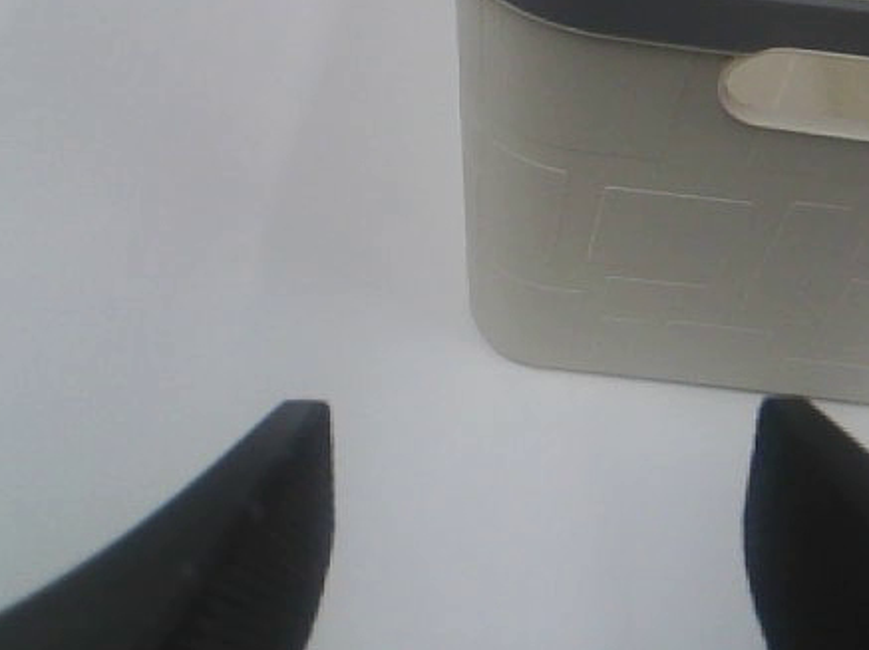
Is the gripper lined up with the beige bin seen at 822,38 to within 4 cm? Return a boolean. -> False
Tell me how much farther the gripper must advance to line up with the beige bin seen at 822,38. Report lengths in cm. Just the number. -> 15
